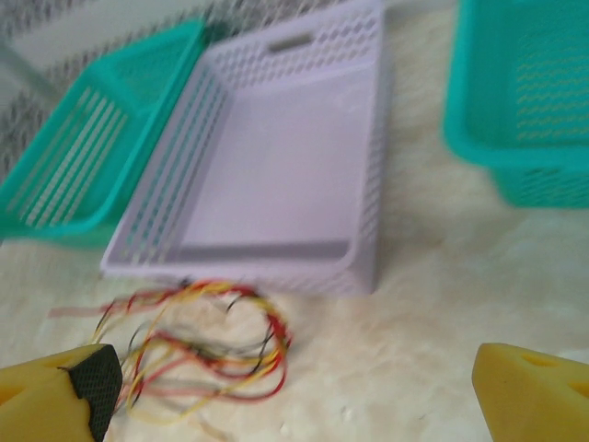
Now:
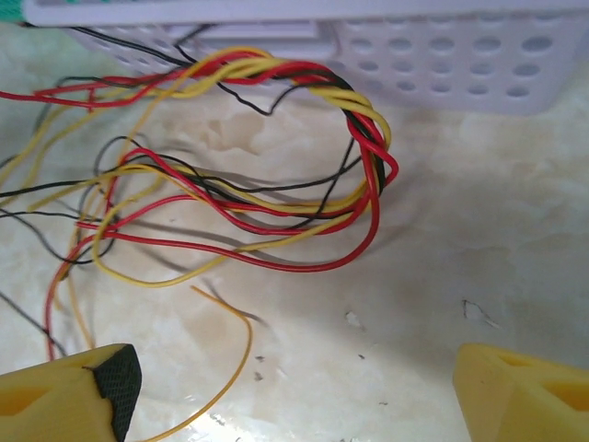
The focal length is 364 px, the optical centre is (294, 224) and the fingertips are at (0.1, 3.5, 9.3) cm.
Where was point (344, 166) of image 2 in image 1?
[267, 337]
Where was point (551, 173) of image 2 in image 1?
[379, 328]
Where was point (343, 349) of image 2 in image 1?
out of view
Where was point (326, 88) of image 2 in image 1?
[252, 299]
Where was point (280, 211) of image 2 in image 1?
[240, 363]
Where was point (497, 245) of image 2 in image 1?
[357, 372]
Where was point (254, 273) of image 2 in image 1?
[227, 406]
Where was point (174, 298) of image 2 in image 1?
[178, 431]
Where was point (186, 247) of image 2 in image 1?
[186, 393]
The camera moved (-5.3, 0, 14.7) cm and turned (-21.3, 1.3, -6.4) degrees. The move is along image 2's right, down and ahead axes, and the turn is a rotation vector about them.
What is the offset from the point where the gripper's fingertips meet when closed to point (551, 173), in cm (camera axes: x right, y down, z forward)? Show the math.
In image 1: (379, 328)
Lens distortion: small
With the camera's turn undone = (379, 328) rotated by (21.3, -1.3, 6.4) degrees = (363, 198)
Shift in x = 363 - 551 = -188 px
Pixels from centre = 363 - 294 = 69 px
Depth = (focal length · move right - pixels from centre · move ahead) / shift = (364 · (-5.3) - 69 · 14.7) / (-188) = (-1929.2 - 1014.3) / (-188) = -2943.5 / (-188) = 15.7 cm
Right of the camera ≈ 11.3 cm
Down from the camera ≈ -2.2 cm
From the fingertips = (right, down, depth) - fingertips = (11.3, -2.2, 15.7) - (0.1, 3.5, 9.3) = (11.2, -5.7, 6.4) cm
Between the fingers? no
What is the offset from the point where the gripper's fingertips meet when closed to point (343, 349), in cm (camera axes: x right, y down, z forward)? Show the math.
In image 1: out of view, so can't triangulate
Depth by eye ≈ 16.7 cm
Right of the camera = (x - centre x) · depth / focal length = (343 - 294) · 16.7 / 364 = 2.2 cm
Down from the camera = (y - centre y) · depth / focal length = (349 - 224) · 16.7 / 364 = 5.7 cm
From the fingertips = (right, down, depth) - fingertips = (2.2, 5.7, 16.7) - (0.1, 3.5, 9.3) = (2.1, 2.2, 7.4) cm
Between the fingers? no
